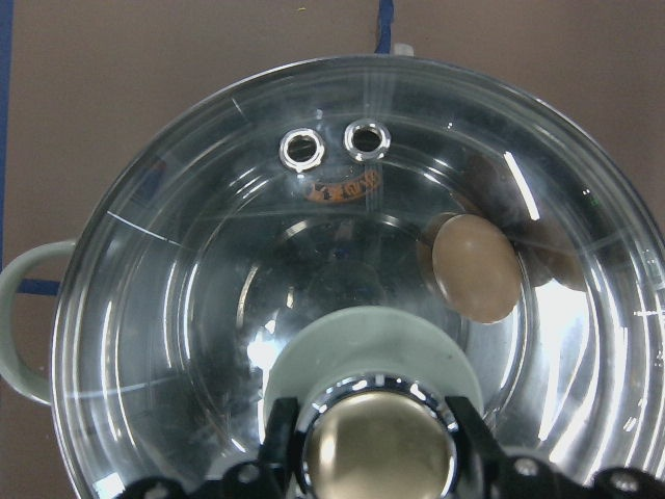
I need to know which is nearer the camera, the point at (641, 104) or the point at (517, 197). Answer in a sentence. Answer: The point at (517, 197) is the nearer one.
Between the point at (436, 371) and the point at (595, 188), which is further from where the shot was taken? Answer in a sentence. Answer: My answer is the point at (595, 188).
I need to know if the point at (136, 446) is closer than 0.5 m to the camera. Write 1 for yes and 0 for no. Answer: 1
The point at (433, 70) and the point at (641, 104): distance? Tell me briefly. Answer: Just about 0.203 m.
